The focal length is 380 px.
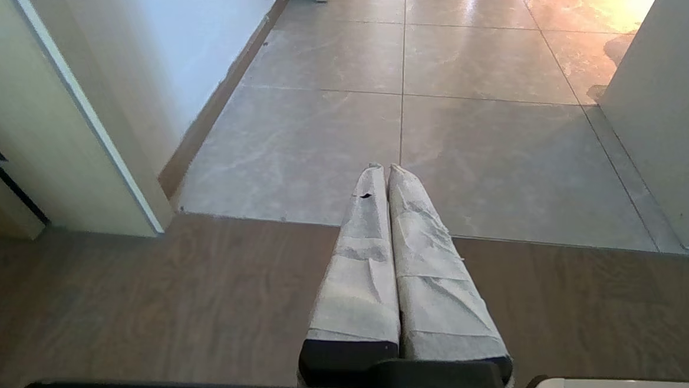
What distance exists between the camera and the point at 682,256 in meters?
0.90

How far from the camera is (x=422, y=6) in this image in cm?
198.2

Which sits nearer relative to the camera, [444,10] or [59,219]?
[59,219]

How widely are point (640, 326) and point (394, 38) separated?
4.641 ft

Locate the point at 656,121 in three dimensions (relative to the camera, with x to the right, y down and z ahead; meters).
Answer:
(0.852, -0.199, 1.031)

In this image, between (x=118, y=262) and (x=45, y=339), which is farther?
(x=118, y=262)

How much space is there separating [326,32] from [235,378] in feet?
5.00

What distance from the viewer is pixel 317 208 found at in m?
1.02

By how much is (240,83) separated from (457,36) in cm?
99.2

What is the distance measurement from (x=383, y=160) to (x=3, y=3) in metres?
0.85

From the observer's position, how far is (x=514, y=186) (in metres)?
1.06

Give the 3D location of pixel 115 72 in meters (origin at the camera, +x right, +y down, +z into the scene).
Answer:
(-0.483, -0.255, 0.808)

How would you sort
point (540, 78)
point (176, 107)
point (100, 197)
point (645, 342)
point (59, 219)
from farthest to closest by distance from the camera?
point (540, 78)
point (176, 107)
point (59, 219)
point (100, 197)
point (645, 342)

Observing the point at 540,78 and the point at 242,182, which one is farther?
the point at 540,78

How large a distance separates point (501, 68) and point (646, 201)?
75.0 cm

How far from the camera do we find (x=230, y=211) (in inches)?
39.75

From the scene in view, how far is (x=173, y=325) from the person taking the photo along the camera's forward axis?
2.586ft

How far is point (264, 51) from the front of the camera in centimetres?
164.7

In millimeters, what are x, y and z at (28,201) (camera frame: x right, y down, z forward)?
(-760, 19, 920)

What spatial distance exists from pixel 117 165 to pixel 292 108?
26.58 inches

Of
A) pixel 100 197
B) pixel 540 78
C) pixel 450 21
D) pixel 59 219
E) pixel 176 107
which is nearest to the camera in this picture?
pixel 100 197

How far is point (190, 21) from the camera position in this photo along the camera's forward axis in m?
1.10

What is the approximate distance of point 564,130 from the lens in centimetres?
123.6
